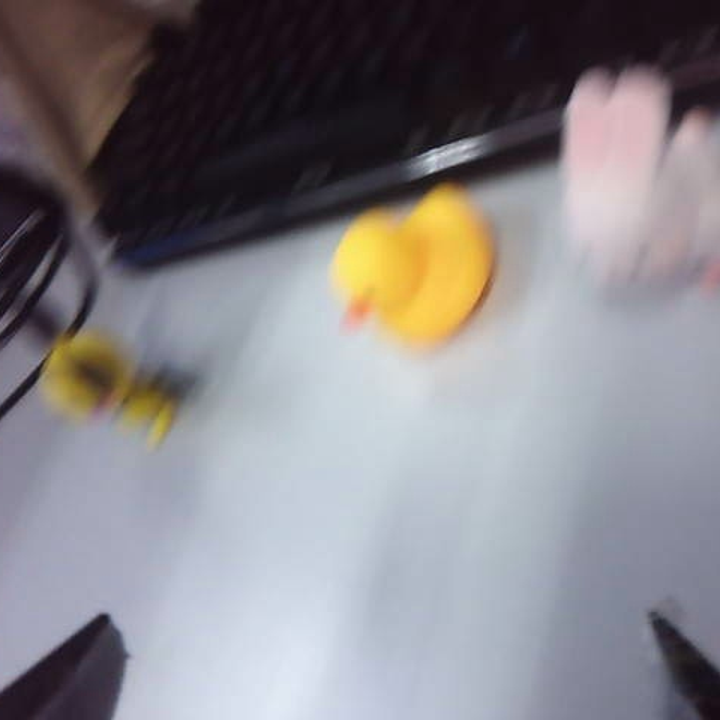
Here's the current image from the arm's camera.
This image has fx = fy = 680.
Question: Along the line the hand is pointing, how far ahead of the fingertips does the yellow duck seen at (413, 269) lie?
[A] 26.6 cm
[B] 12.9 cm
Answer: B

